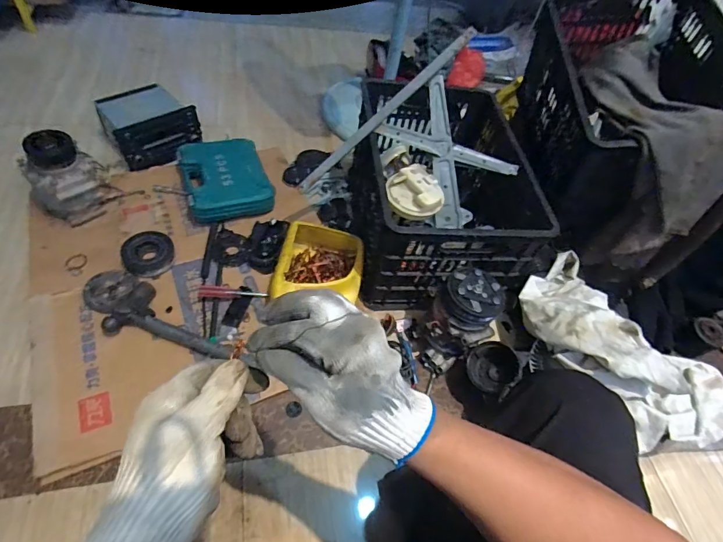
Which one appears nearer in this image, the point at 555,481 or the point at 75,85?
the point at 555,481

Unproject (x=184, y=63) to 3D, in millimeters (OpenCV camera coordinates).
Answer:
(-633, -743, 1485)

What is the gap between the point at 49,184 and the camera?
89.2cm

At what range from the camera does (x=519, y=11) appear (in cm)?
160.9

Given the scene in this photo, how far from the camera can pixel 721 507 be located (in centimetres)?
82.6

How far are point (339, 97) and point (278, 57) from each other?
0.380 meters

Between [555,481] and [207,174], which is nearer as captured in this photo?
[555,481]

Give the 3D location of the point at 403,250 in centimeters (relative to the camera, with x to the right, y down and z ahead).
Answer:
(8.1, -3.9, 79.8)

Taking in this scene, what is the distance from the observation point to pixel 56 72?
1383 mm

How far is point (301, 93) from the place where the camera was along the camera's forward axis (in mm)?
1437

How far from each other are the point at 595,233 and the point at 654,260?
16.5cm

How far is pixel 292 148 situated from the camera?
124.7cm

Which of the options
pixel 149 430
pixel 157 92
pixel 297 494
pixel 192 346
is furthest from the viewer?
pixel 157 92

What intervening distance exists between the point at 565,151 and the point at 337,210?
53.7cm

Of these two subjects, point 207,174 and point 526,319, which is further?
point 207,174

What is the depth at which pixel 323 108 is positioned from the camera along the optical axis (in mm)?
1357

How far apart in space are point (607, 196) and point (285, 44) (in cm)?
132.1

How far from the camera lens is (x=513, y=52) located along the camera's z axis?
1.490 metres

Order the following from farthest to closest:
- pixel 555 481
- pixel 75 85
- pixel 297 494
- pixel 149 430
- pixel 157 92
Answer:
pixel 75 85 > pixel 157 92 > pixel 297 494 > pixel 555 481 > pixel 149 430

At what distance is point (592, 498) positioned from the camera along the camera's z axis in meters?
0.296

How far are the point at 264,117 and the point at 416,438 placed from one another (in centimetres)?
128.1

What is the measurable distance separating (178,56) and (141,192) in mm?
722

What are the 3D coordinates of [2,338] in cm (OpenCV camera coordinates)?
(-68.9, 12.9, 79.7)
